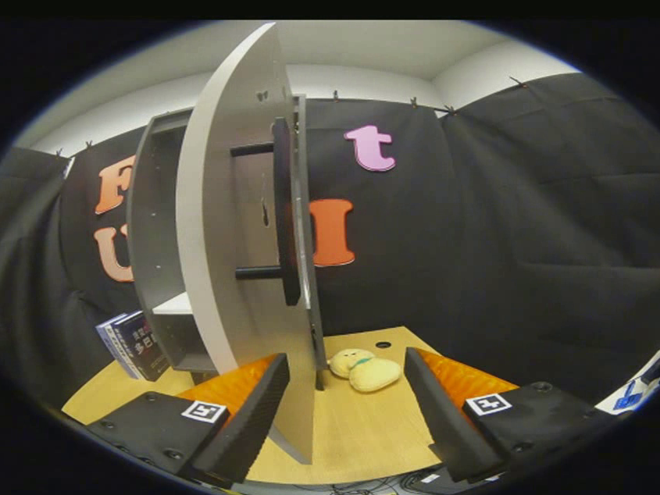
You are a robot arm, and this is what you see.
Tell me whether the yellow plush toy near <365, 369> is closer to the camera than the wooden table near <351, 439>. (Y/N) N
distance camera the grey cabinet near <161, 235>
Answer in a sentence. In camera coordinates, the grey cabinet near <161, 235> has a depth of 53.9 centimeters.
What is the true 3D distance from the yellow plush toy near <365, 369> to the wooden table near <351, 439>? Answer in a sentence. The direct distance between the yellow plush toy near <365, 369> and the wooden table near <351, 439> works out to 20.9 centimeters.
